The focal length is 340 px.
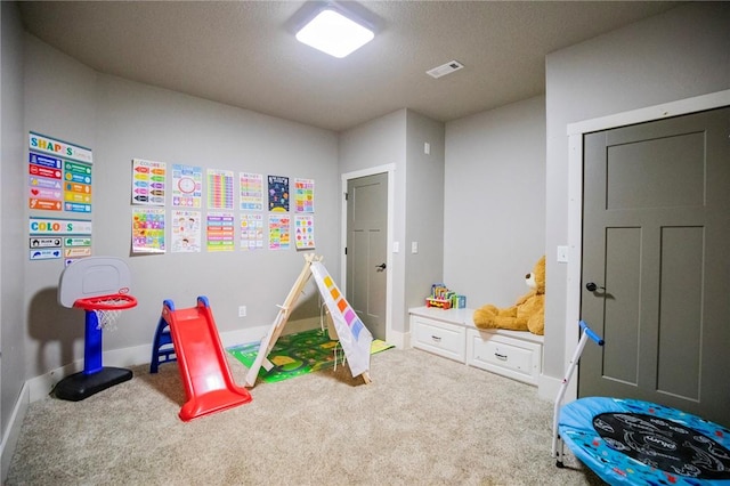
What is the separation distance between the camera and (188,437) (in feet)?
6.59

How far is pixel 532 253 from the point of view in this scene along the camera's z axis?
11.1 feet

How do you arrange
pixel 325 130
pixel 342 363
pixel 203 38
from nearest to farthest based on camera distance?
pixel 203 38, pixel 342 363, pixel 325 130

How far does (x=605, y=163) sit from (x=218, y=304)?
366 centimetres

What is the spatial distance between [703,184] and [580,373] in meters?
1.40

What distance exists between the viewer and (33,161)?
2.41m

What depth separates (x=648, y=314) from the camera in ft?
7.03

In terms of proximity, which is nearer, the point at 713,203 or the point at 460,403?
the point at 713,203

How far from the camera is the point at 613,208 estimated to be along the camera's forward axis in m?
2.27

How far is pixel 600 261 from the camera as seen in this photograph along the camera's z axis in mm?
2318

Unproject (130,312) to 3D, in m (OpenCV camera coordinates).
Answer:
(-2.15, 0.63, 3.09)

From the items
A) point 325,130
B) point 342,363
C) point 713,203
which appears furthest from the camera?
point 325,130

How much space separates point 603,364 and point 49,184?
4.19 meters

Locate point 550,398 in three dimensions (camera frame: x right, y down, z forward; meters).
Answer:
(1.40, 1.17, 2.54)

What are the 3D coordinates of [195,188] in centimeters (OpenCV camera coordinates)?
(-172, -55, 342)

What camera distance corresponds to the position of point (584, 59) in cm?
238

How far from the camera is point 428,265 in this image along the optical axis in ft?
12.9

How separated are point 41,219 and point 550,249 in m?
3.77

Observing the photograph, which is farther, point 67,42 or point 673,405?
point 67,42

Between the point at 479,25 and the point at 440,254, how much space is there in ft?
8.04

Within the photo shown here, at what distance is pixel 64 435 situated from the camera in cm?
200

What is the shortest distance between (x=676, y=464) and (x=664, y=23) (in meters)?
2.43
